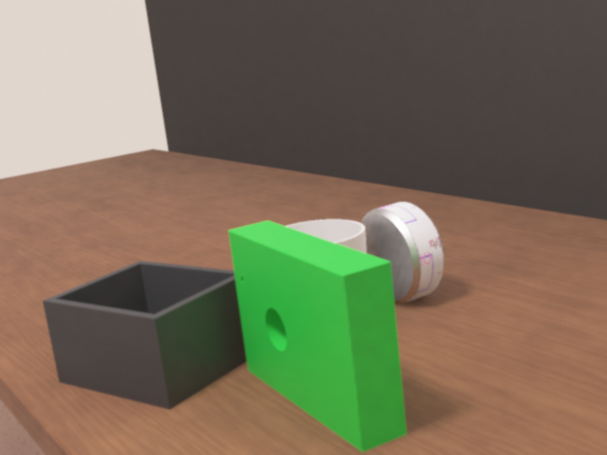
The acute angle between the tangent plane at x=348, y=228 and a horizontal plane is 89 deg.
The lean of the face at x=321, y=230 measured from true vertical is 2 deg.
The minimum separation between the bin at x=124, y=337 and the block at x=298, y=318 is 0.5 inches.
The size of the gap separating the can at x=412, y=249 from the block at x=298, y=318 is 5.0 inches.
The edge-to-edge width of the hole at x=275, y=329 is 1.2 inches.
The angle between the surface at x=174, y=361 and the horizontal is 90 deg.
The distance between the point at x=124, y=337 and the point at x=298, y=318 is 5.3 inches.
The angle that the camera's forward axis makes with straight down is 76 deg.
